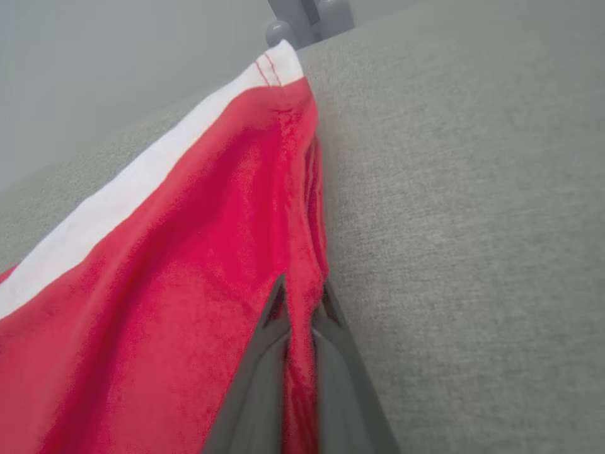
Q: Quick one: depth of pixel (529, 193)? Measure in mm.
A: approximately 99 millimeters
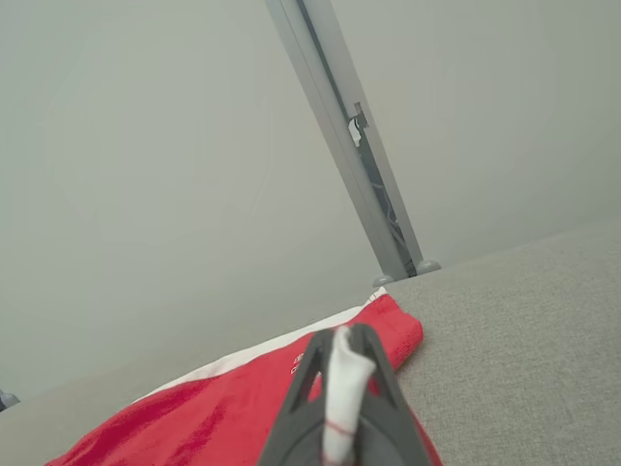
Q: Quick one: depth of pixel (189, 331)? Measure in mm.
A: approximately 852 millimeters
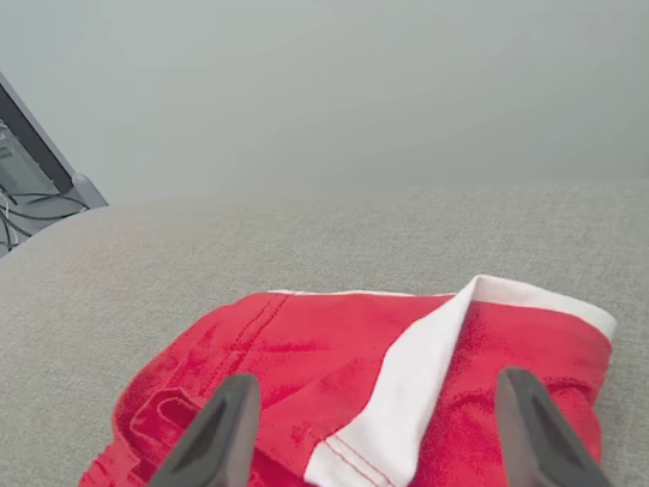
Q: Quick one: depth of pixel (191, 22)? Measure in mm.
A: approximately 740 millimeters
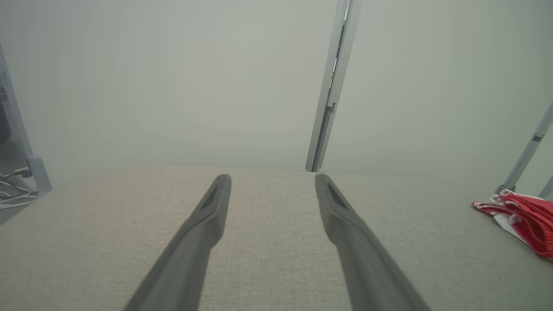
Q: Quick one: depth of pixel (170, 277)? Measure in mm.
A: approximately 58 millimeters
